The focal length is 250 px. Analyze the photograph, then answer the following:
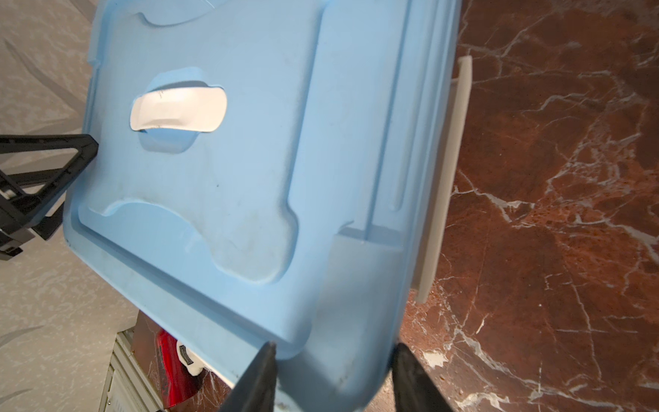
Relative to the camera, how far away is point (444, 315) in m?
0.239

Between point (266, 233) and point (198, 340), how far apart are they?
61 mm

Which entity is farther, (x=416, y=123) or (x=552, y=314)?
(x=552, y=314)

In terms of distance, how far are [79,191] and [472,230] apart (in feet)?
1.251

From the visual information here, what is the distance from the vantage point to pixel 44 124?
1.342 feet

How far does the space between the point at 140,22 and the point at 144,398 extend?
61.6cm

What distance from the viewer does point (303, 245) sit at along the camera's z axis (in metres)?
0.108

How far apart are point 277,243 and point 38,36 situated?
1.804 feet

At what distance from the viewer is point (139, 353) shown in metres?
0.529

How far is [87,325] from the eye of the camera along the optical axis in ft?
1.760

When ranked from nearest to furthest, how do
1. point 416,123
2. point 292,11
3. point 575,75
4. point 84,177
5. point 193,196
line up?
point 416,123, point 292,11, point 193,196, point 575,75, point 84,177

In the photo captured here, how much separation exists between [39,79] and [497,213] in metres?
0.647

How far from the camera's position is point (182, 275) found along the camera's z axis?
0.487ft

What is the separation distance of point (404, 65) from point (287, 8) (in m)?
0.076

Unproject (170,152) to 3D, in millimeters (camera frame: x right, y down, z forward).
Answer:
(-107, -34, 172)

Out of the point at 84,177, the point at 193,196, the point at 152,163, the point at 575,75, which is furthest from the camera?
the point at 84,177

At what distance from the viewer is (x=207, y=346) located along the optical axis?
0.120 meters

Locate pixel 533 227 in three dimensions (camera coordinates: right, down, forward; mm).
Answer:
(172, 17, 210)

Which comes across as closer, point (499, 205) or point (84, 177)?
point (499, 205)

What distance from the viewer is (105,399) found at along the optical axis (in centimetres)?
58.8

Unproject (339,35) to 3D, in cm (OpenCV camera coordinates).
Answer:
(0.4, -7.0, 11.1)

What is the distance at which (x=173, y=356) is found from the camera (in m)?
0.397

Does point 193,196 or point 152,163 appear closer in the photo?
point 193,196
